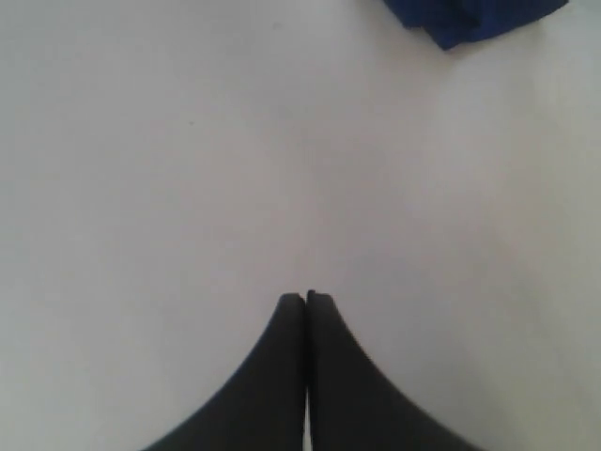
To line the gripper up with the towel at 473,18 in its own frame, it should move 9.2 centimetres right and 7.8 centimetres up.
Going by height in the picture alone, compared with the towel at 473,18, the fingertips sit lower.
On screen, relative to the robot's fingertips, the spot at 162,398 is lower.
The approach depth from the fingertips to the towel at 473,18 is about 16.8 centimetres.
